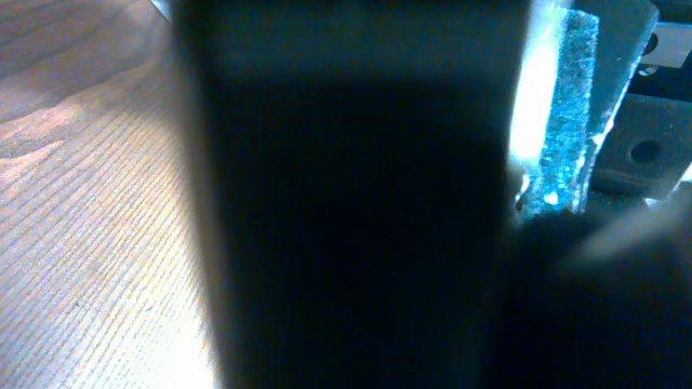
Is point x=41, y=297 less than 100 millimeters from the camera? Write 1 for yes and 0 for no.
0

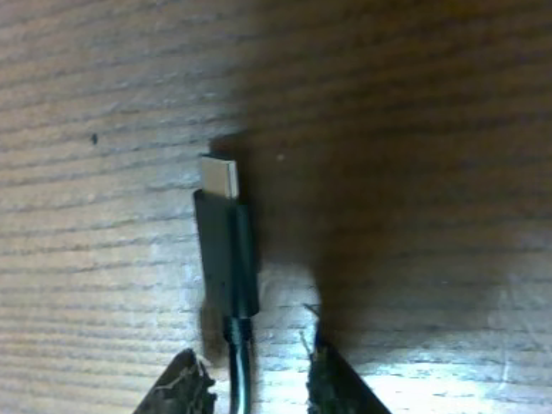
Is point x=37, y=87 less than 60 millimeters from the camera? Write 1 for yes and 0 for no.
0

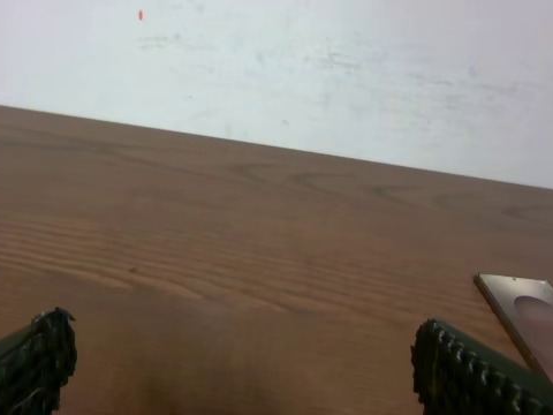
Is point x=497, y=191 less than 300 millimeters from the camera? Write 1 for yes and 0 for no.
0

